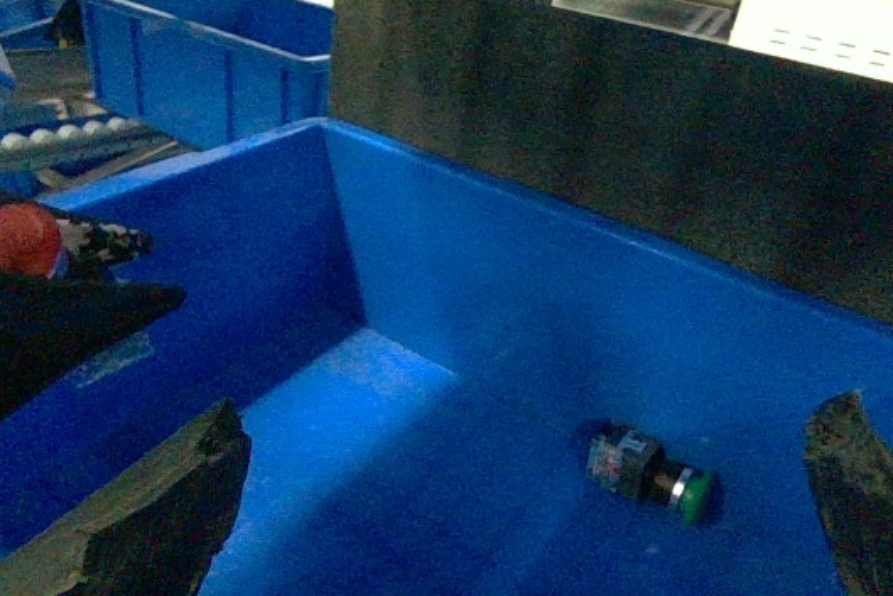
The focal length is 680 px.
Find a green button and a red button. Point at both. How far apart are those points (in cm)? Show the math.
Green button: pixel (649, 473), depth ≈ 43.3 cm
Red button: pixel (16, 240), depth ≈ 23.3 cm
Offset in the image plane ≈ 30.7 cm
Depth offset = 43.3 - 23.3 = 20.0 cm
Distance = √(offset in the image plane² + depth offset²) = √(30.7² + 20.0²) = 36.6 cm
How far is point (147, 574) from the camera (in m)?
0.074
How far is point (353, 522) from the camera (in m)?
0.415
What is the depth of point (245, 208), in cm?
48.2
